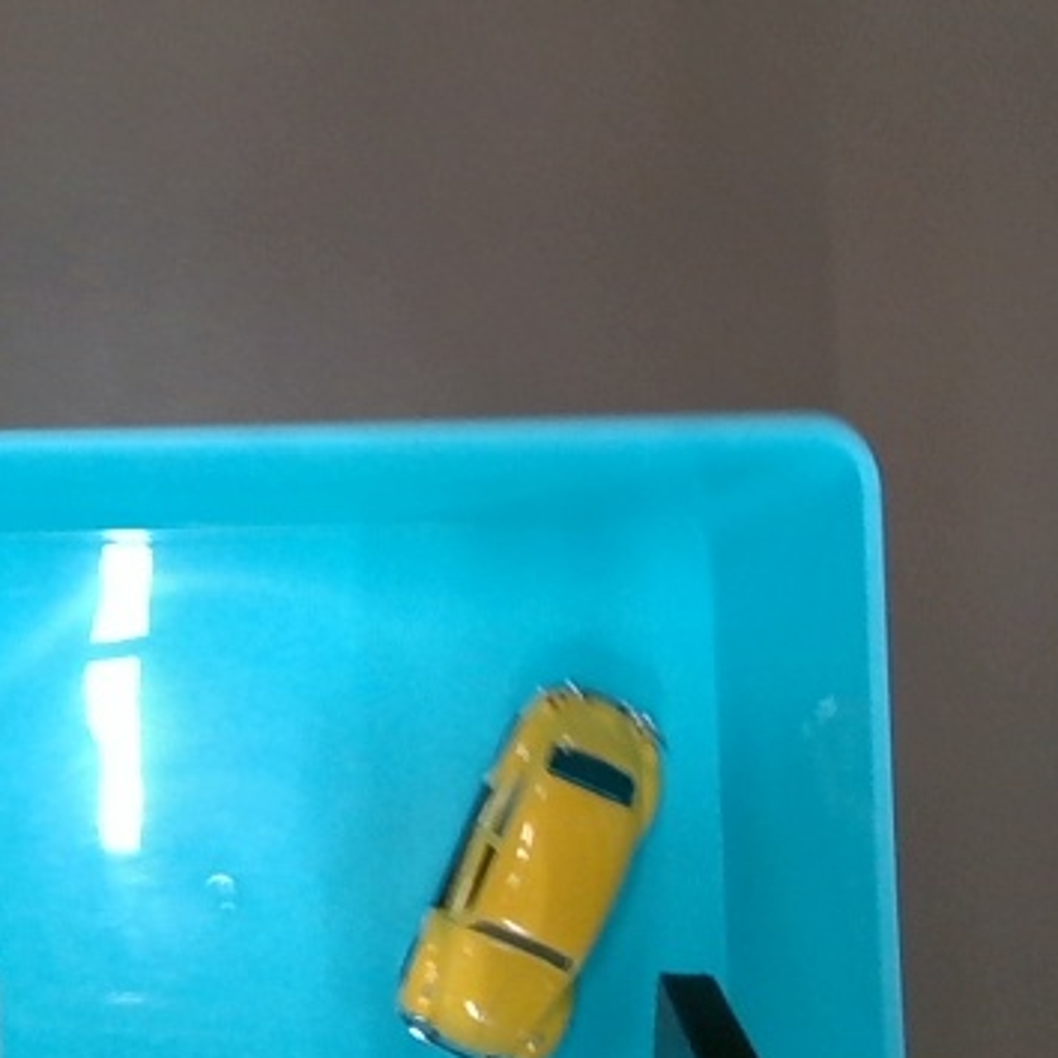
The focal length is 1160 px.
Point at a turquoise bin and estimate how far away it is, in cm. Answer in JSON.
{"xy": [124, 721], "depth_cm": 34.0}
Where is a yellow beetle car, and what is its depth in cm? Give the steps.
Location: (560, 820)
Opposite edges: (462, 1053), (609, 696)
Size in the image = √((609 - 462)² + (1053 - 696)²) = 386 px
True size ≈ 10.4 cm
Depth = focal length × true size / size in the image = 1160 × 10.4 / 386 = 31.3 cm
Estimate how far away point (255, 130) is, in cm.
35.9
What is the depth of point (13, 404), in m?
0.349
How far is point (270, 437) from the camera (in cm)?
25.2
